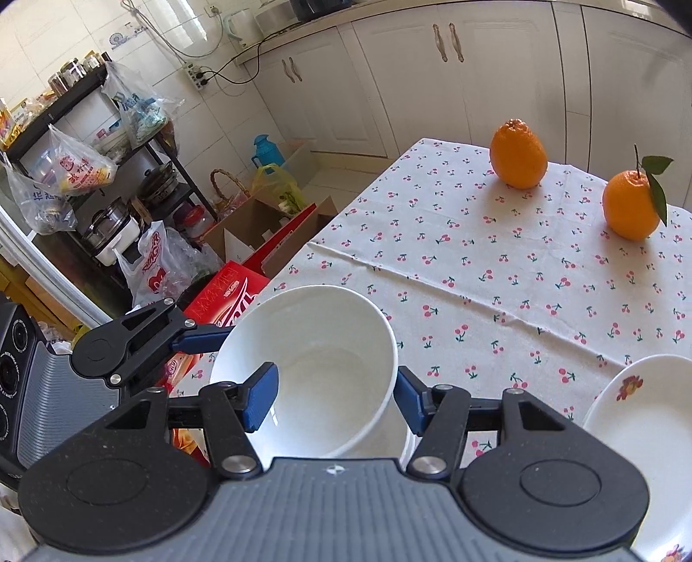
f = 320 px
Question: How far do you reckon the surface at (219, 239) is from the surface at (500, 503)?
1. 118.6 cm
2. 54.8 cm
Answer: 1

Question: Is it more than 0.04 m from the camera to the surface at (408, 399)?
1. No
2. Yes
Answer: 2

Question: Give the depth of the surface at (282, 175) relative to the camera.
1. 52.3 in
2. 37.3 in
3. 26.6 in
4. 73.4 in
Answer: 1

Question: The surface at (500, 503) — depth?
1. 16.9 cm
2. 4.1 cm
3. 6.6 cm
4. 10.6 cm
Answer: 2

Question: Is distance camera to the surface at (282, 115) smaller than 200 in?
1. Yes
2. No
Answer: 1

